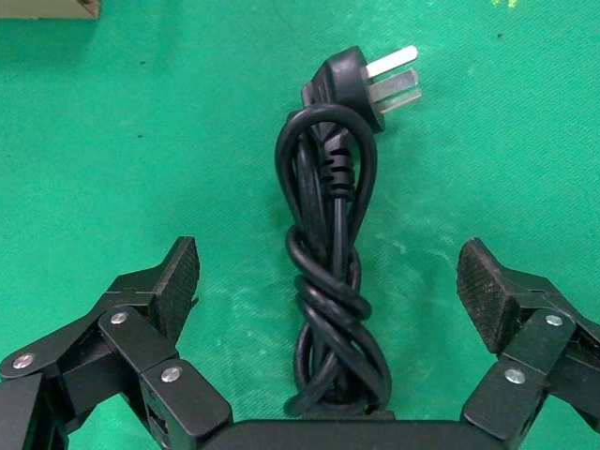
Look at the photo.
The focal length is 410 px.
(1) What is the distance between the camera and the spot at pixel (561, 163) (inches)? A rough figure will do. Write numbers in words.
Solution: Seven inches
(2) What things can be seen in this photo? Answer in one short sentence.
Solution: A bundled black power cord with a three-pin plug lies on a green surface between black gripper fingers, with part of a brownish object in the top left corner.
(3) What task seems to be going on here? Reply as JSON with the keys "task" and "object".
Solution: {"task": "seems to be picking up or putting down", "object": "bundled black power cord"}
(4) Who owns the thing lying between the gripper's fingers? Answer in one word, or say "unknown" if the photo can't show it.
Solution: Unknown
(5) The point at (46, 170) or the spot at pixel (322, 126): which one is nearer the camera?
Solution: The spot at pixel (322, 126)
